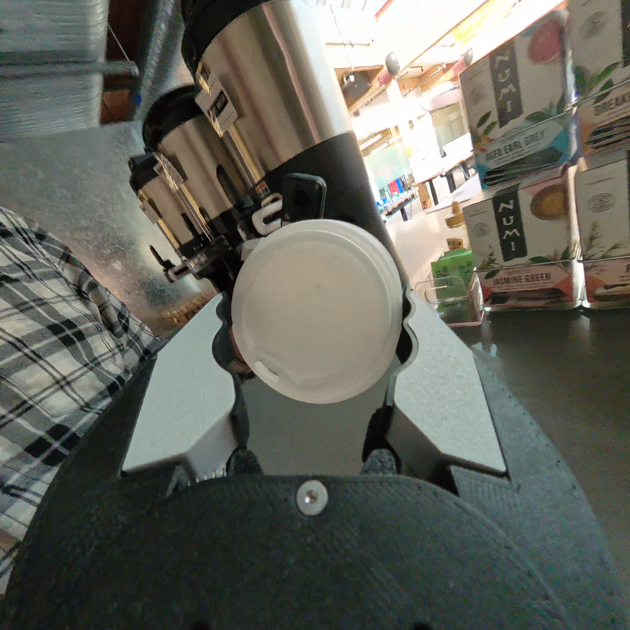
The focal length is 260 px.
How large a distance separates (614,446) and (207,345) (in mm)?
266

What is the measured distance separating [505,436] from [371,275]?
7.3 centimetres

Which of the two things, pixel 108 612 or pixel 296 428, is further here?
pixel 296 428

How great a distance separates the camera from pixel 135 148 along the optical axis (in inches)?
49.55

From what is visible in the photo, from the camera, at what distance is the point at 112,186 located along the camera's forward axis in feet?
3.949

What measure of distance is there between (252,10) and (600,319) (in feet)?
1.909

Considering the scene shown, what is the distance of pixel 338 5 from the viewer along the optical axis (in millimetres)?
4227

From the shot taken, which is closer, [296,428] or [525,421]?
[525,421]

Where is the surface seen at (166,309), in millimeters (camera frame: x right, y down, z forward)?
(-755, -29, 1342)

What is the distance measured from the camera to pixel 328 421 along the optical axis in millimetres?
321

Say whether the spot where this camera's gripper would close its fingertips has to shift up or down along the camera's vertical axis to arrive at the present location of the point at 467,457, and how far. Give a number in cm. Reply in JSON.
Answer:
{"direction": "down", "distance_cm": 4.7}

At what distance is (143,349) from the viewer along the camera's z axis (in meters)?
0.442

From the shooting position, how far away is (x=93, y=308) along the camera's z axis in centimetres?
41.6

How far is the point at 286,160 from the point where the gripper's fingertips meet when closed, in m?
0.380

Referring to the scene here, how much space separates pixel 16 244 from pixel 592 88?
667mm

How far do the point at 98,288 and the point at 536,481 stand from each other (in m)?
0.559

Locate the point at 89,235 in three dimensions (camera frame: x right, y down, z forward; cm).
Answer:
(-98.1, -34.7, 115.0)

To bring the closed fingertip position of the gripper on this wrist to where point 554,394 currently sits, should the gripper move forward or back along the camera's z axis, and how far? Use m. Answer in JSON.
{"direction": "forward", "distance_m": 0.074}

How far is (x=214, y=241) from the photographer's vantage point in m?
0.638

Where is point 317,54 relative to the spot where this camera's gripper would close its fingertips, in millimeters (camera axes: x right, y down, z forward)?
(3, -396, 264)

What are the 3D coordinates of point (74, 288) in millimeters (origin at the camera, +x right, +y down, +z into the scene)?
(-363, -40, 399)

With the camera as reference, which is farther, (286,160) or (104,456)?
(286,160)

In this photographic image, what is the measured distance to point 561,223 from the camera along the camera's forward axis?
258 mm

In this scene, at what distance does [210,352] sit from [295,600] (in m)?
0.066

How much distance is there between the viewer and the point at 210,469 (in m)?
0.067

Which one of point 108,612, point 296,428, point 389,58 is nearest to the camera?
point 108,612

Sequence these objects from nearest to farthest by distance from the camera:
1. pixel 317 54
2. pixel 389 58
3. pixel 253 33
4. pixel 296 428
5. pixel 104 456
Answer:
pixel 104 456
pixel 296 428
pixel 253 33
pixel 317 54
pixel 389 58
